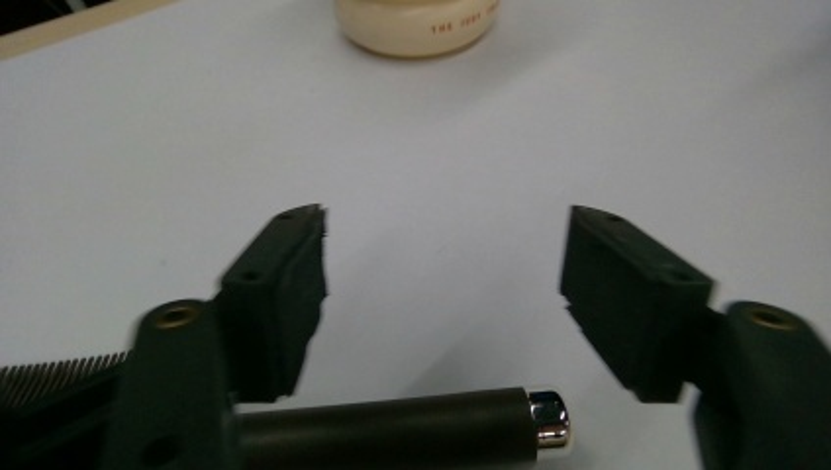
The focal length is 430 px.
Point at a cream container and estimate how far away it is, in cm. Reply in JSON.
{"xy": [416, 24], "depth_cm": 22.9}
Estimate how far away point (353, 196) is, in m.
0.189
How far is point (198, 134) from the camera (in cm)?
22.0
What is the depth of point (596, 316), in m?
0.087
